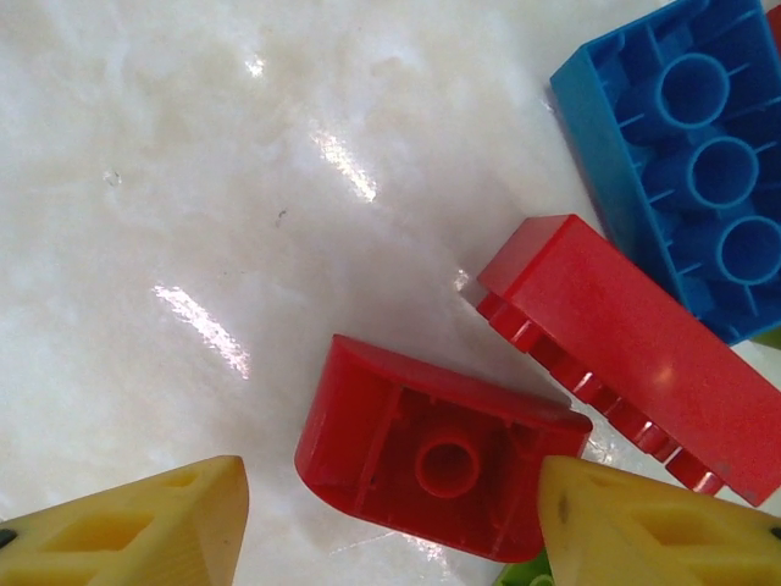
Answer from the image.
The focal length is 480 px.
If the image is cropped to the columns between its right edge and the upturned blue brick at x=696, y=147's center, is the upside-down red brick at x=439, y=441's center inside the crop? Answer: No
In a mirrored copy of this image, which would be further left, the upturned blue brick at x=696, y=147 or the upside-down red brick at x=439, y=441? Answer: The upturned blue brick
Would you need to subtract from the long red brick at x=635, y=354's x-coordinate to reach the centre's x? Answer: Yes
